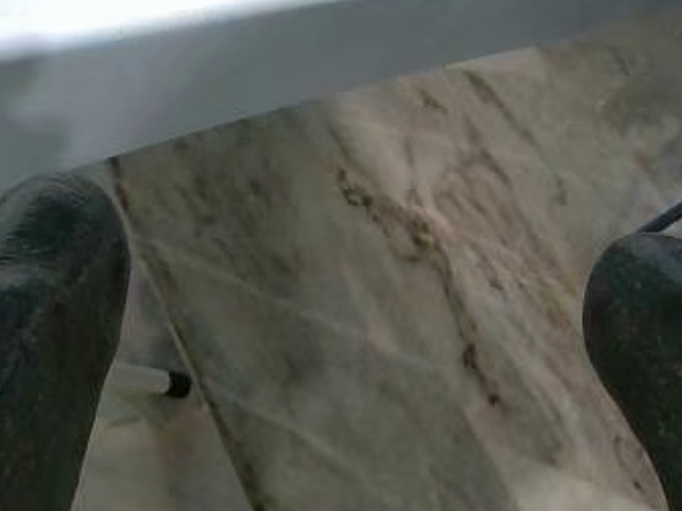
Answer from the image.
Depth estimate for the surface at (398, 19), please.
8.0 inches.
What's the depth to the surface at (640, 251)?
3.8 inches.
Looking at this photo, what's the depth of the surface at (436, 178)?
46.9 inches.
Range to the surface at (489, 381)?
41.4 inches.
